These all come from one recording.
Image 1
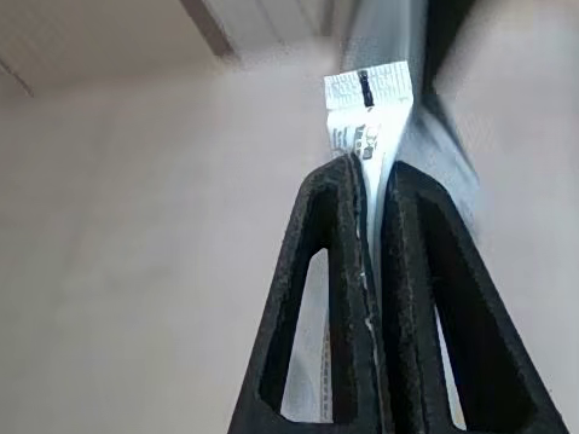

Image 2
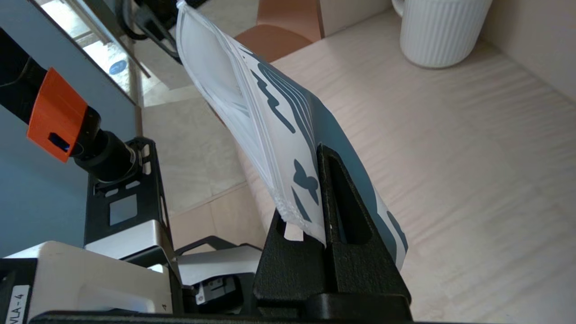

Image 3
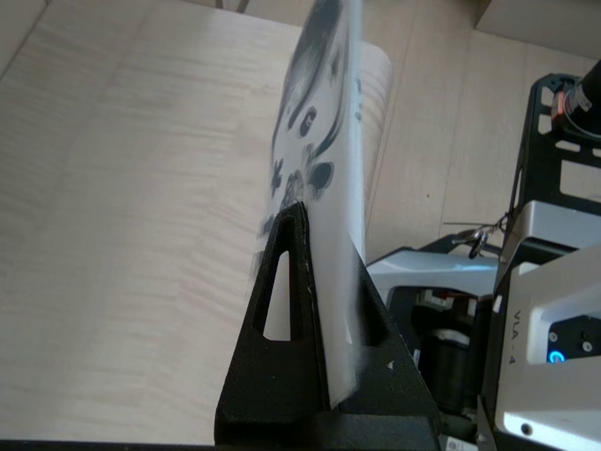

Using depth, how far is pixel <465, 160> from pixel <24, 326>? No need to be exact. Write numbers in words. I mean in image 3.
One hundred twenty-two centimetres.
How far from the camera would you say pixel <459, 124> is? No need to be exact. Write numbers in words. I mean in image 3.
One hundred twenty-nine centimetres.
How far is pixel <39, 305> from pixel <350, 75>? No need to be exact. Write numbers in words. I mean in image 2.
Forty-two centimetres.
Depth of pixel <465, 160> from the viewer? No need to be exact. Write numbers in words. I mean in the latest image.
One hundred twenty-five centimetres.
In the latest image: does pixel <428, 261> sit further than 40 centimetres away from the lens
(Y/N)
Y.
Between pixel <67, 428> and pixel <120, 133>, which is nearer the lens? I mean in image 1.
Pixel <67, 428>.
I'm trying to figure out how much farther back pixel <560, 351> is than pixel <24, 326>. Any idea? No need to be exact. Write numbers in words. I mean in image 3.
Twenty-one centimetres.
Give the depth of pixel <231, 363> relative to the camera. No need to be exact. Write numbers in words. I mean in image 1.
Thirty-four centimetres.
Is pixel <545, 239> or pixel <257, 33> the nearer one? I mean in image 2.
Pixel <545, 239>.
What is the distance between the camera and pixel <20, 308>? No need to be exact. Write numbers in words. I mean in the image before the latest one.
Twenty-four centimetres.
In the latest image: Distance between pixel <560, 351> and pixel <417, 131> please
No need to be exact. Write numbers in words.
Eighty-eight centimetres.
